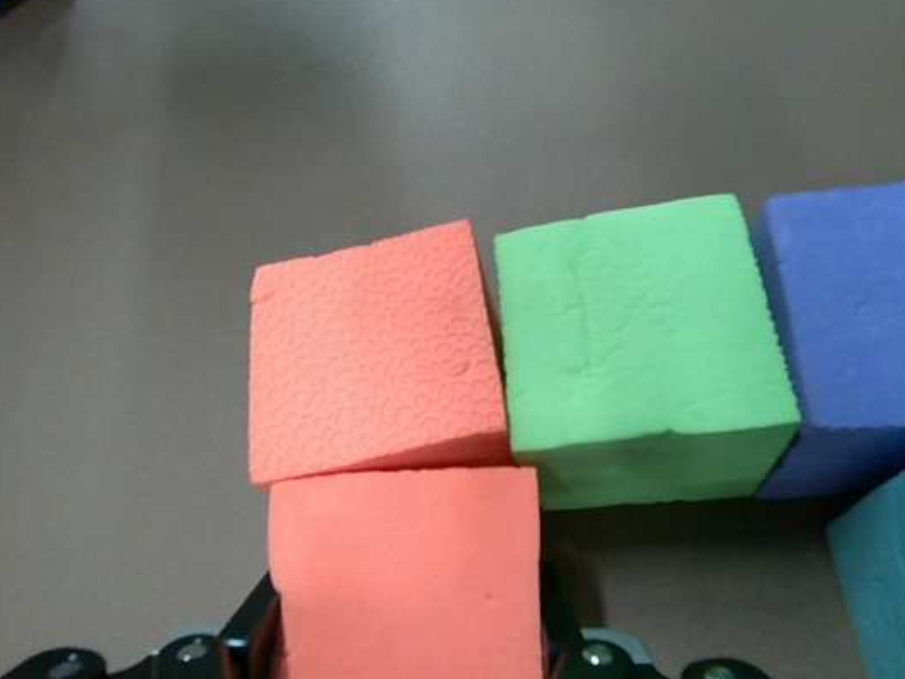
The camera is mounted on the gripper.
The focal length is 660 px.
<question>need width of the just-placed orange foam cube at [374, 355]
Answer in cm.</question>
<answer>5.9</answer>
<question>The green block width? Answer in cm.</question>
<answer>5.9</answer>
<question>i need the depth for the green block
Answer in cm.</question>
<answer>14.3</answer>
